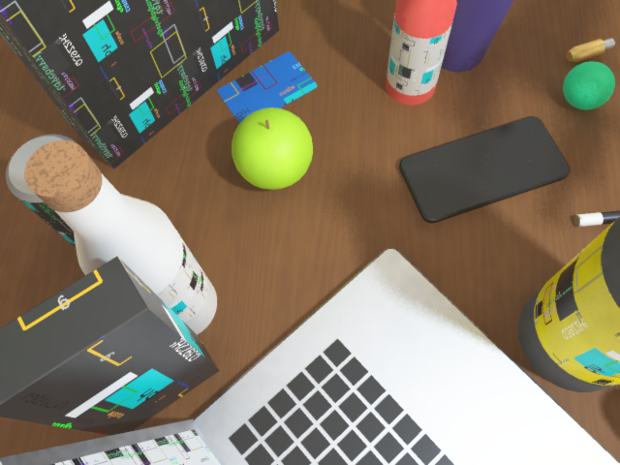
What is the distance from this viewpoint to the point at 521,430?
41.2 cm

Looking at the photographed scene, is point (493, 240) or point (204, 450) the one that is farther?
point (493, 240)

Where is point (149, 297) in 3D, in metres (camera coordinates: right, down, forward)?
(-0.089, 0.036, 0.311)

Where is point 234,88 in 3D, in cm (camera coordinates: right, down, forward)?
(-7.5, -14.3, 55.8)

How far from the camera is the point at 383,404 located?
423mm

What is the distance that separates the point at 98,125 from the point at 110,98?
0.027 metres

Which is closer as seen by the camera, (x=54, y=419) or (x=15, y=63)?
(x=54, y=419)

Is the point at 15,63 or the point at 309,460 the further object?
the point at 15,63

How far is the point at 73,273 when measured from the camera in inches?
19.25

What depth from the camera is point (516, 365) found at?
431 mm

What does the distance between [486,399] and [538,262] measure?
12.8 cm

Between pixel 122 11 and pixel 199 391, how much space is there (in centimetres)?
29.6

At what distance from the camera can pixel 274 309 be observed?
0.468 m

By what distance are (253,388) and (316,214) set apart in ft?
0.526

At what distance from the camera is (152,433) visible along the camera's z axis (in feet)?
1.186

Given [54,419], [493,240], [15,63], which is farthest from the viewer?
[15,63]

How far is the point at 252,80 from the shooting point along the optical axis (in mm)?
561

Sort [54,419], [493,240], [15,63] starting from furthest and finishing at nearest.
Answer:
1. [15,63]
2. [493,240]
3. [54,419]

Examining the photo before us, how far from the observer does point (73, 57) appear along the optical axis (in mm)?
411

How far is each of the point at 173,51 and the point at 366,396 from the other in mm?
329

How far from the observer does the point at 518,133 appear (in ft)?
1.691

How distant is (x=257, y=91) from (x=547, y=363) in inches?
14.05

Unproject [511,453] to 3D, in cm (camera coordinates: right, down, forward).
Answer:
(14.5, 16.0, 40.6)
